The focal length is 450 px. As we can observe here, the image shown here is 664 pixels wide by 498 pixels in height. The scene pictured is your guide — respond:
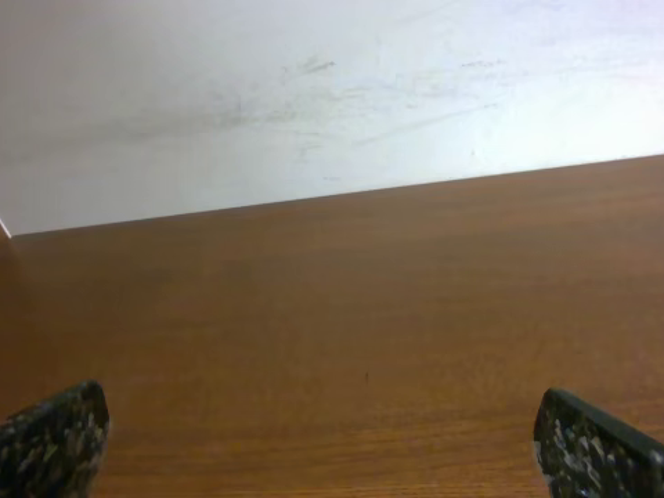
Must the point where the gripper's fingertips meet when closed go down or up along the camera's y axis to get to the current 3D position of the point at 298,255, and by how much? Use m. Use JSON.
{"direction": "up", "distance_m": 0.027}

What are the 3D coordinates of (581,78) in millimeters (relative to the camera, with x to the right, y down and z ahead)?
(302, -207, 540)

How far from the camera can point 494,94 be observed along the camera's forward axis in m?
0.555

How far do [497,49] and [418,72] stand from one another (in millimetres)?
94

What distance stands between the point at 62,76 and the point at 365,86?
38.6 centimetres

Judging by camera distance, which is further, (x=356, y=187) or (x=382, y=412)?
(x=356, y=187)

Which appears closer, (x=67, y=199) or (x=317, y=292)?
(x=317, y=292)

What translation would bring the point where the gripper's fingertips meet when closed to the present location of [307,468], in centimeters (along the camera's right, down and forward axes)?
(-1.4, 10.0, 17.8)

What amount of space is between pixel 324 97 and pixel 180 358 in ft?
1.181

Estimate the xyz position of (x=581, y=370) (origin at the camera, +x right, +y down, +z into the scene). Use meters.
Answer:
(0.170, 0.083, 0.305)

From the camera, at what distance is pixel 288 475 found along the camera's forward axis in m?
0.271

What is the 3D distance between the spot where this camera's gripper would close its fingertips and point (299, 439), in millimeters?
218

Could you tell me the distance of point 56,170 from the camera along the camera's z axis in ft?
2.074

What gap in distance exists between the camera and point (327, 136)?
0.591 metres

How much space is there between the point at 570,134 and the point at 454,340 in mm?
379

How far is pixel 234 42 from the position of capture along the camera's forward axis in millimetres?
537

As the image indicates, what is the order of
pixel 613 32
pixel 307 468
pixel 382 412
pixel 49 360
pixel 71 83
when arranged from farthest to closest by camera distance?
pixel 71 83 > pixel 613 32 > pixel 49 360 > pixel 382 412 > pixel 307 468

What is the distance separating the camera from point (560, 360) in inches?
12.40

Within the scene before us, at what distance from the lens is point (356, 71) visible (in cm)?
54.8

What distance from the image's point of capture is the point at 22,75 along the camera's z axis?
568mm

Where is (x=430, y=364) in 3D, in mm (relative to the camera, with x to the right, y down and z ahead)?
(73, 85, 331)

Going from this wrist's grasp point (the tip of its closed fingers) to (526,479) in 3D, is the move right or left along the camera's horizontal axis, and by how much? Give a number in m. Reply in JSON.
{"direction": "right", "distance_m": 0.109}

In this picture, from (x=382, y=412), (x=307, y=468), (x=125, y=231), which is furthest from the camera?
(x=125, y=231)

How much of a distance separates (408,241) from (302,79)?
244 millimetres

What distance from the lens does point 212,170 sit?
0.622 meters

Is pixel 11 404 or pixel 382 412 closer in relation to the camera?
pixel 382 412

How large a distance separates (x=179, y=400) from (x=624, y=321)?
342 millimetres
